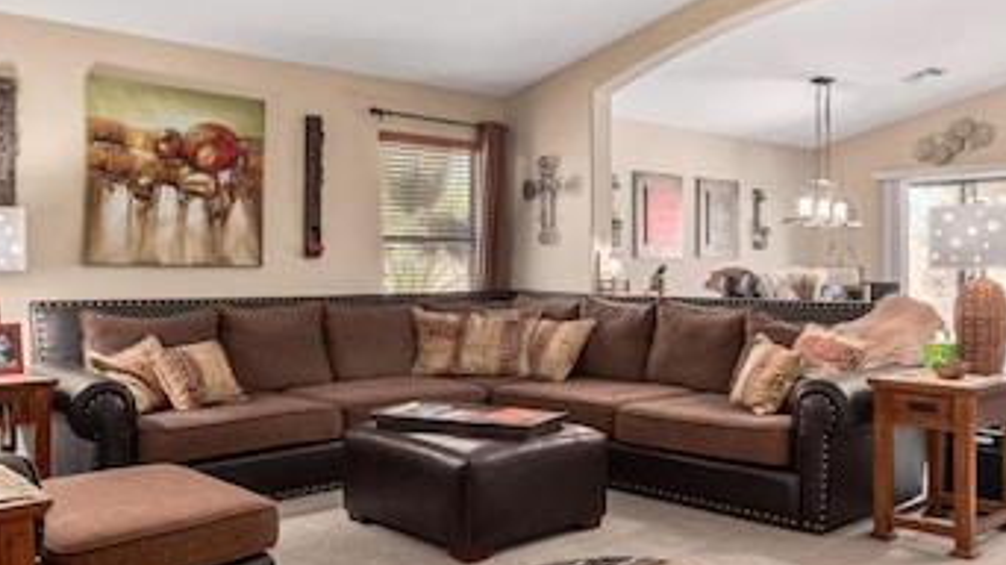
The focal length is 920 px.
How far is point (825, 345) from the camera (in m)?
4.352
